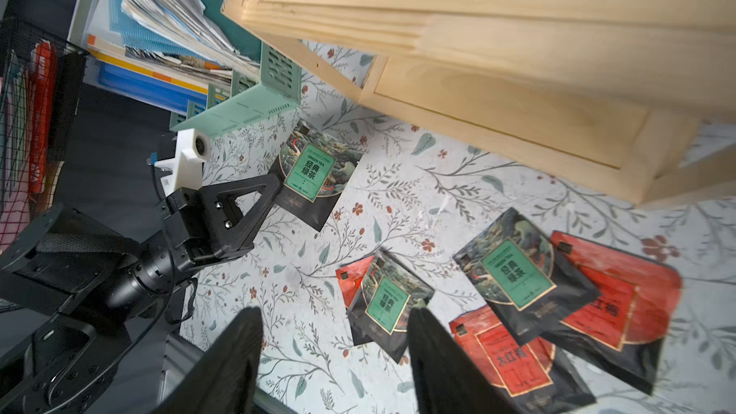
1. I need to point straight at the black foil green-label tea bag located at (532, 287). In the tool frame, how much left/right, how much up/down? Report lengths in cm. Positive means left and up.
[-17.8, -11.5]
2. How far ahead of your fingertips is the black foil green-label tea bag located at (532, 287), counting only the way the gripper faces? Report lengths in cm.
11.5
